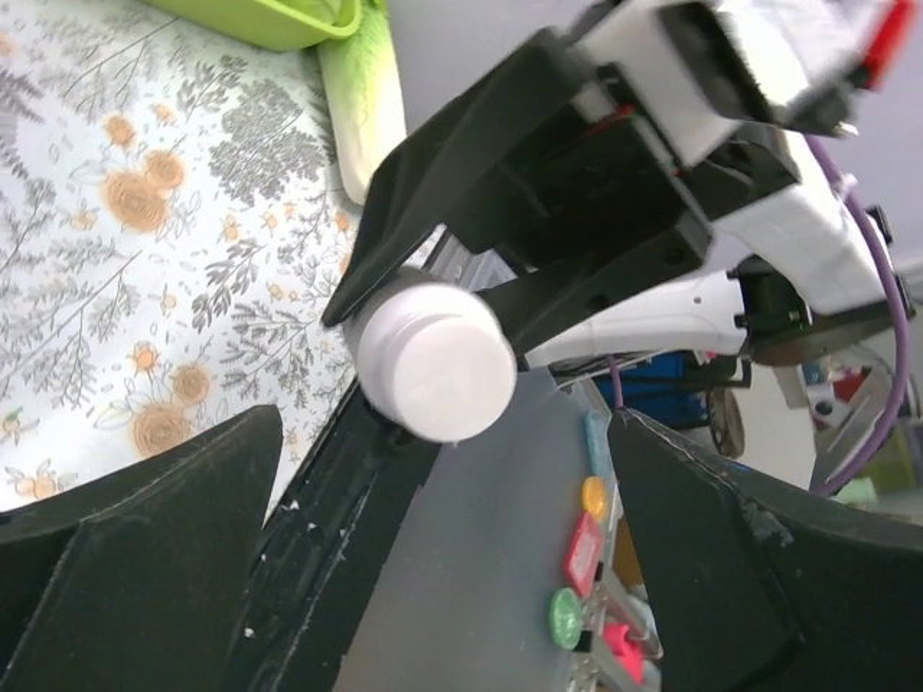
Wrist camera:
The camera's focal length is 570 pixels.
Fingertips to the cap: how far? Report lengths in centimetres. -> approx. 2.5 centimetres
